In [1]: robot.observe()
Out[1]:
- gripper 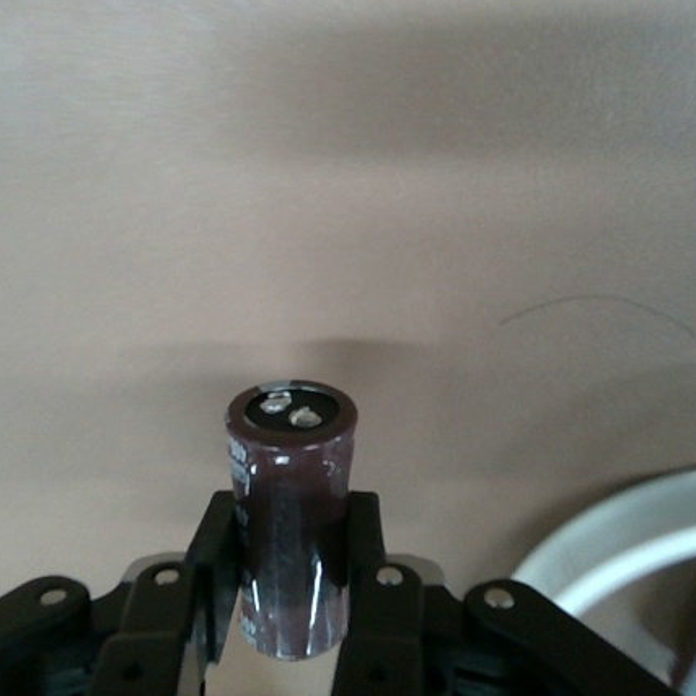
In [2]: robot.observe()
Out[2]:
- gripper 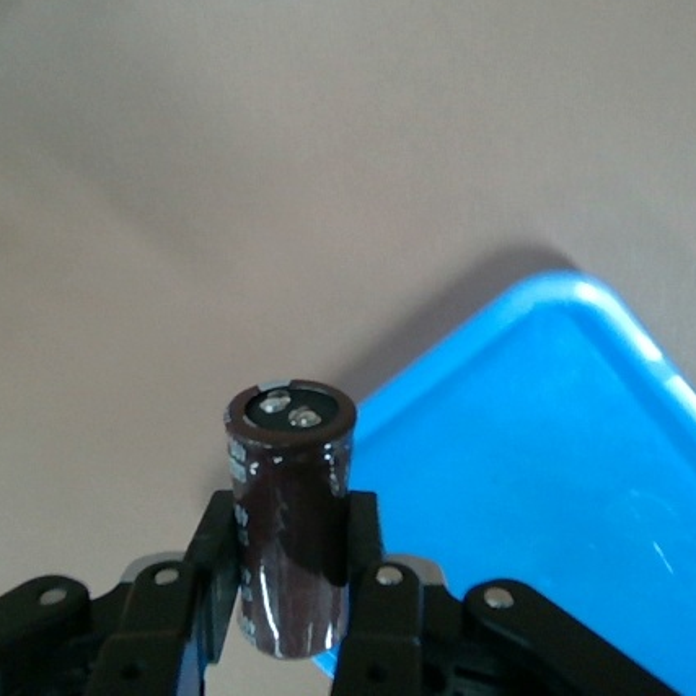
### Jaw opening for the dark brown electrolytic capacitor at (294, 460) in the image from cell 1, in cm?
2.4 cm

